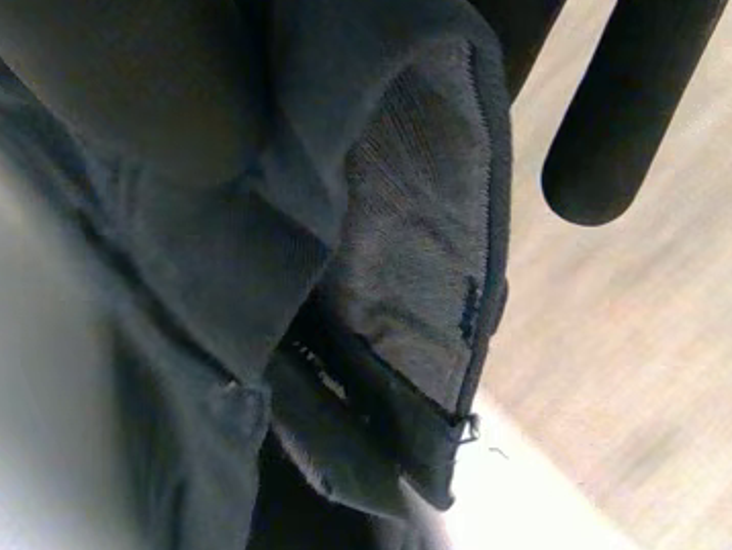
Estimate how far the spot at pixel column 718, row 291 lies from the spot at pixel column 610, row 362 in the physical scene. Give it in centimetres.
The distance is about 8.6 centimetres.
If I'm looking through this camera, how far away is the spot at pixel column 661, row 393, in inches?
Approximately 21.3 inches.
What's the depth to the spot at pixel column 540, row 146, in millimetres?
584 millimetres.
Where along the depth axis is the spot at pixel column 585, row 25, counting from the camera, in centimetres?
It's roughly 54.7 centimetres from the lens.
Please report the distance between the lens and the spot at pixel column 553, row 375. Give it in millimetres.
I'd estimate 583 millimetres.
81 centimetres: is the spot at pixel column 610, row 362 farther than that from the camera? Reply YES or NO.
NO
